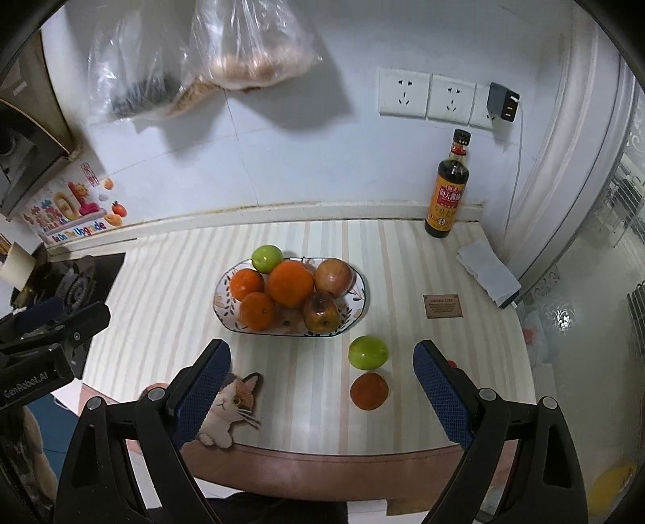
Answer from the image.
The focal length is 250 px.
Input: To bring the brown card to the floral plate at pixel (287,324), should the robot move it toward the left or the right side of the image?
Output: left
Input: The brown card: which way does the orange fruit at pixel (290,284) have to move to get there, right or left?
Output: right
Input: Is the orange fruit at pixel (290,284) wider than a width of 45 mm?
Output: Yes.
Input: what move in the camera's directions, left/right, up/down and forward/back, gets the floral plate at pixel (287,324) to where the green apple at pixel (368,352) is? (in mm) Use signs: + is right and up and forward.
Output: [125, -26, -75]
